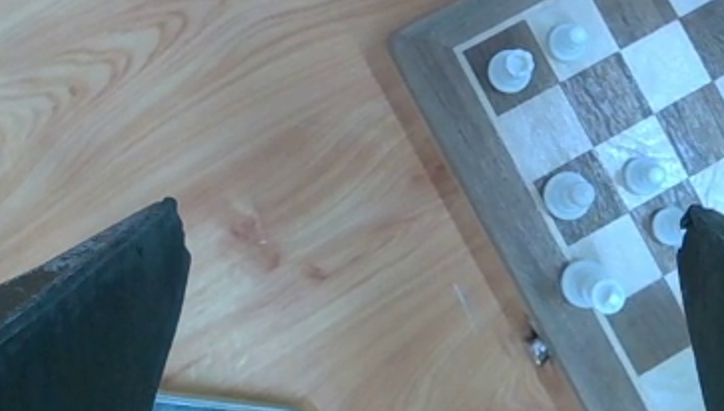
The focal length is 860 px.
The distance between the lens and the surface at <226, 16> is 37.8 cm.
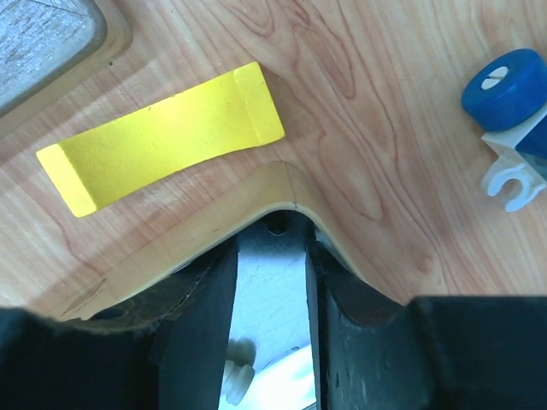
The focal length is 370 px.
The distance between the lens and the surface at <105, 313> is 8.0 cm.
